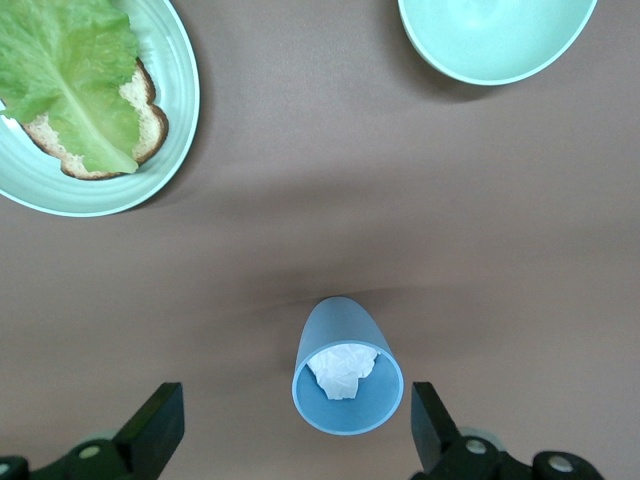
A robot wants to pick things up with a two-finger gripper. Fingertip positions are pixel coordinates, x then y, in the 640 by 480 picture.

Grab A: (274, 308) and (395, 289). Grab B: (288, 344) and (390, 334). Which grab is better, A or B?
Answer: B

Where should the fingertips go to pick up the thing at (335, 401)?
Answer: [[289, 348], [390, 331]]

